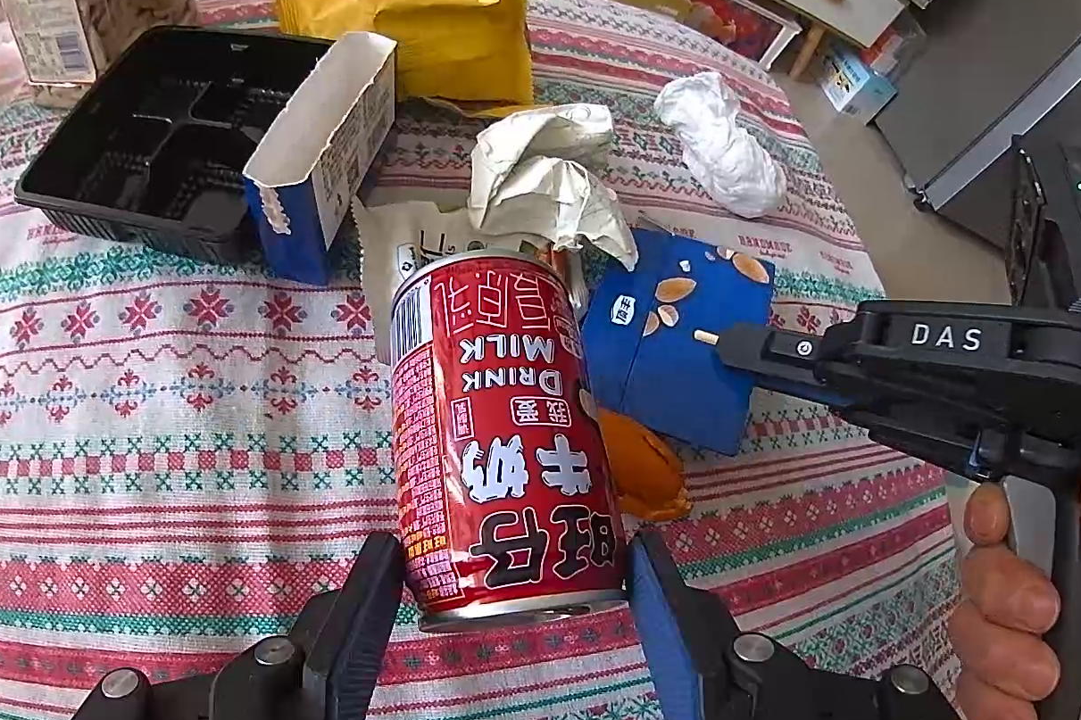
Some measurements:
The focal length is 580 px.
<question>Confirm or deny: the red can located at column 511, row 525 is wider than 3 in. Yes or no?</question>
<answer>no</answer>
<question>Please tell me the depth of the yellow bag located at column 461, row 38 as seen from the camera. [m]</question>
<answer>It's about 0.224 m away.</answer>
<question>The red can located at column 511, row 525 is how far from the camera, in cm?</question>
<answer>9.8 cm from the camera.</answer>
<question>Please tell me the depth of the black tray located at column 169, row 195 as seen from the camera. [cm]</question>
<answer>Roughly 19.1 cm.</answer>
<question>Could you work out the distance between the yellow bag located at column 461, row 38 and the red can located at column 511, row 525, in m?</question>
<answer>I'd say 0.230 m.</answer>
